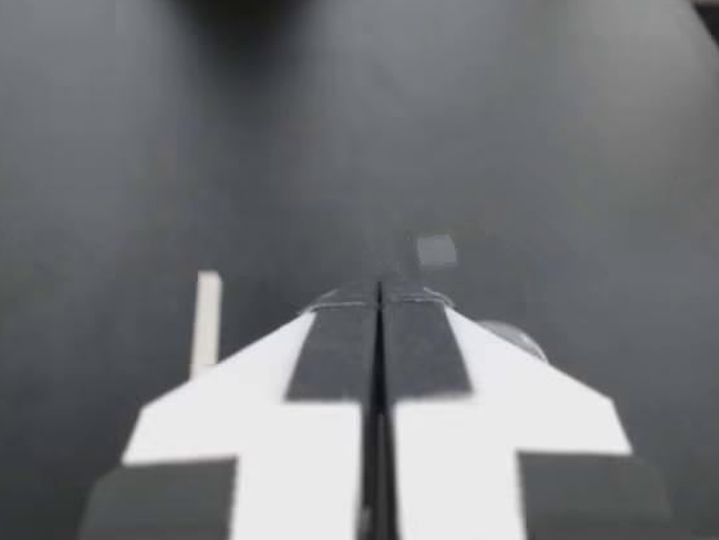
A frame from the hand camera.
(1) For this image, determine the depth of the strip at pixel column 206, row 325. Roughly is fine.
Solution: 0.35 metres.
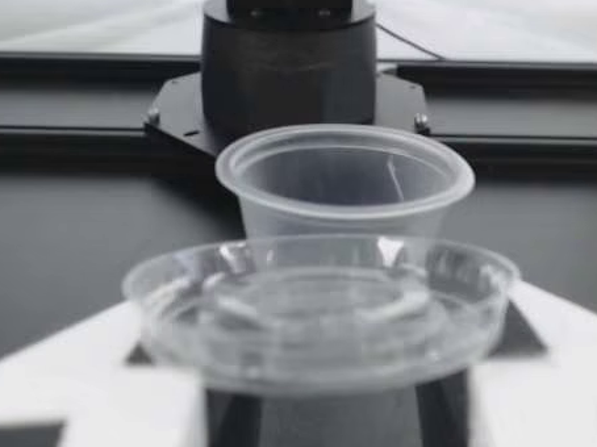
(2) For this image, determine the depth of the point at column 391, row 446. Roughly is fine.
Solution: 0.34 metres.
